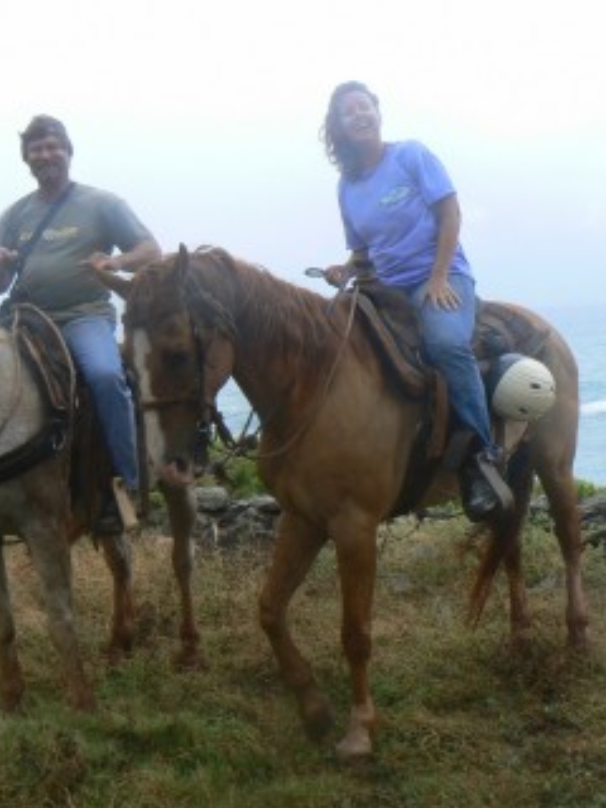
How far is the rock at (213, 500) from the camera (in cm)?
848.4
